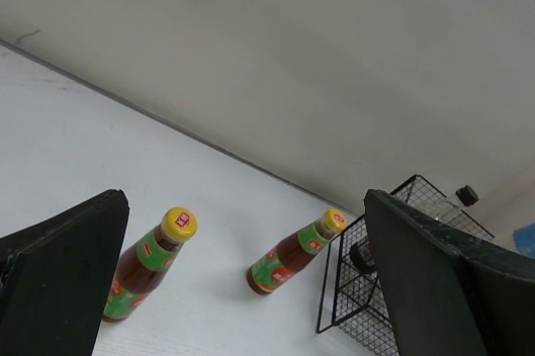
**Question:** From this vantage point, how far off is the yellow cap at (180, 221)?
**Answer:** Looks like 36.8 centimetres.

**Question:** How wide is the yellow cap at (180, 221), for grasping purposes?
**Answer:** Around 3.3 centimetres, I'd say.

